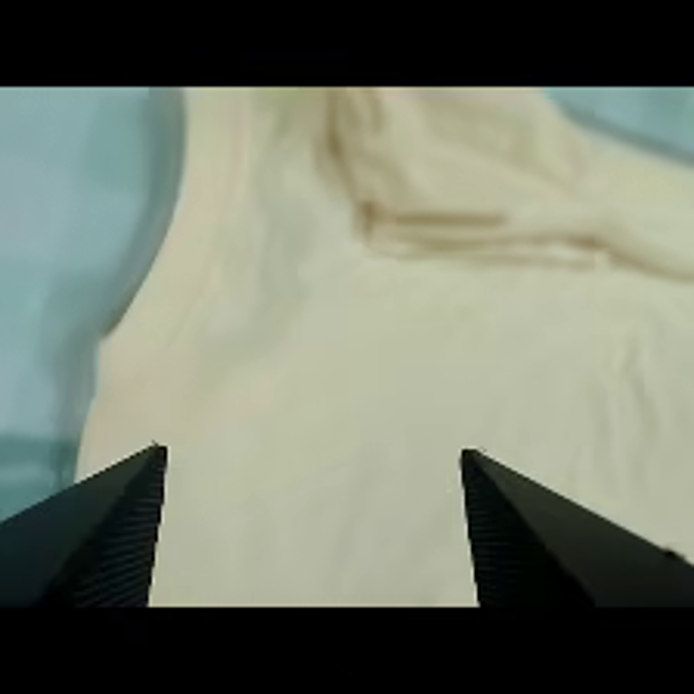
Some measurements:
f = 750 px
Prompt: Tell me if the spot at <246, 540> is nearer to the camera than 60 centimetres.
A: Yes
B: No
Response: A

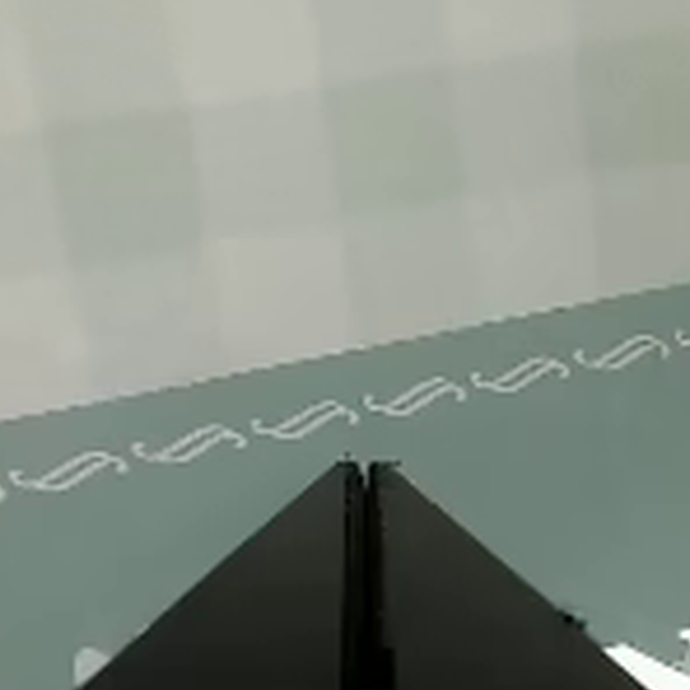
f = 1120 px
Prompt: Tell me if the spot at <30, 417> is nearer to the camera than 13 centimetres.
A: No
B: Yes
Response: A

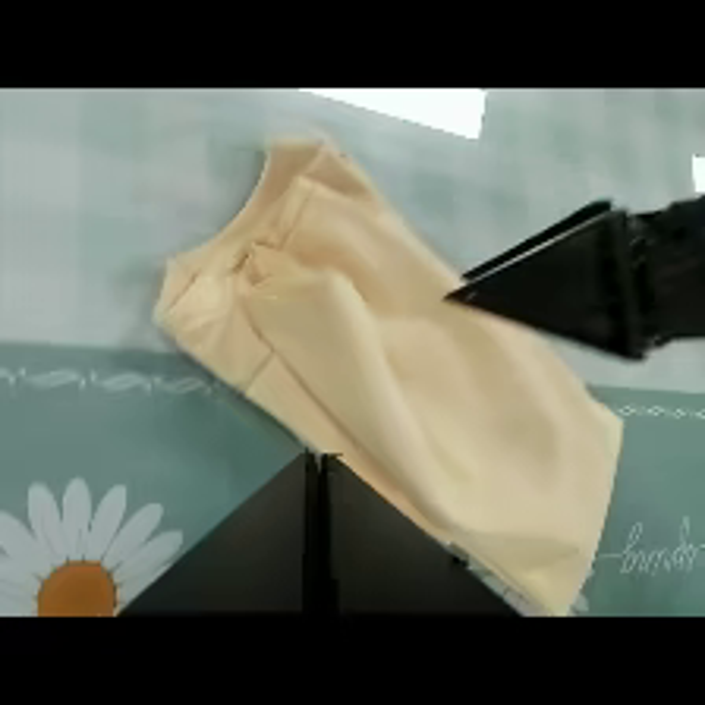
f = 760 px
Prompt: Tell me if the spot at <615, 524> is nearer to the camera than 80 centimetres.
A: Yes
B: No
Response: A

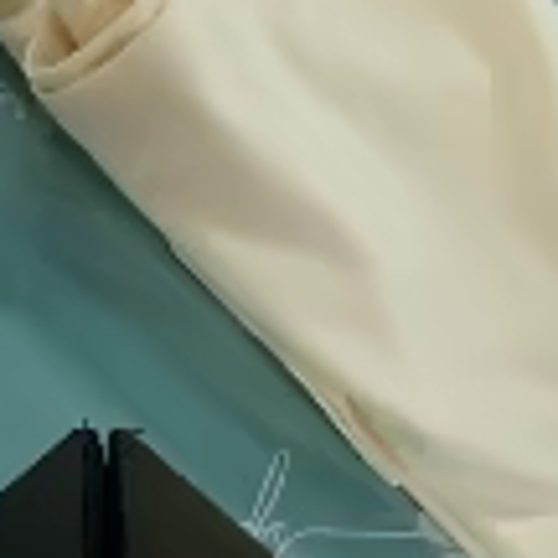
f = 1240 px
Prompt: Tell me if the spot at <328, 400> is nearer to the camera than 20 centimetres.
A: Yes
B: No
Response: B

